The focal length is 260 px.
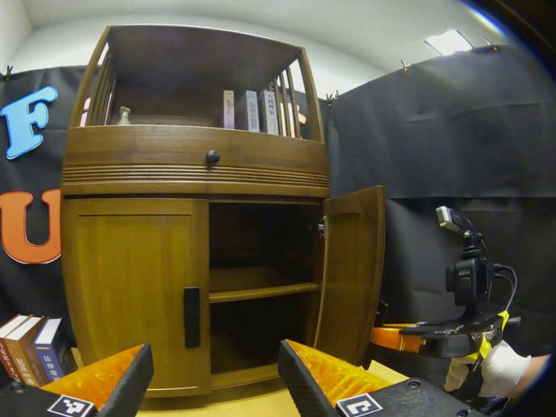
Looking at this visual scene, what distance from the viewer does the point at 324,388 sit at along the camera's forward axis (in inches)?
3.46

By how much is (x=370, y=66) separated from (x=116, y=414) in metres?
2.228

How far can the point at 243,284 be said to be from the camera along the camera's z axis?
1.786 feet

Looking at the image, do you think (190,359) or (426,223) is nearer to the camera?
(190,359)

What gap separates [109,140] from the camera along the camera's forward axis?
0.363 meters

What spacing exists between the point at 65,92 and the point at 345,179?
136.0 cm

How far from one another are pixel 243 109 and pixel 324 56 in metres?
1.144

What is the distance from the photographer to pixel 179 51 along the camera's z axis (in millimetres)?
573

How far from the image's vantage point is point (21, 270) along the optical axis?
19.93 inches

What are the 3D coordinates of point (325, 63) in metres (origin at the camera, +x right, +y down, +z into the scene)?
(0.369, -1.071, 1.390)

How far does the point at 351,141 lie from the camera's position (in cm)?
124.5

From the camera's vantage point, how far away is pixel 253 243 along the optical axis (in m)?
0.861

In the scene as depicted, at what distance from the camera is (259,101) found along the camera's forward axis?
77.4cm

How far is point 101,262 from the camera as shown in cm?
34.8

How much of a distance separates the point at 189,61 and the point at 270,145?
45.7 centimetres

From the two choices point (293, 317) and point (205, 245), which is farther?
point (293, 317)

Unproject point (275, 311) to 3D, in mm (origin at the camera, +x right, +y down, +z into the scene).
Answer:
(5, 378, 763)

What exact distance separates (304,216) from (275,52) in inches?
22.01

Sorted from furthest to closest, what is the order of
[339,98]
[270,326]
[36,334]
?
[339,98] > [270,326] > [36,334]

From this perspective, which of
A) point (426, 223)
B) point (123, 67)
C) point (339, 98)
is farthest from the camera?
point (339, 98)

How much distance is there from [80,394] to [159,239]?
0.369 metres

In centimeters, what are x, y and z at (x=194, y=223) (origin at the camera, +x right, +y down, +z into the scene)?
(-14.7, 2.8, 43.0)

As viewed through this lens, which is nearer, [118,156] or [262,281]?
[118,156]
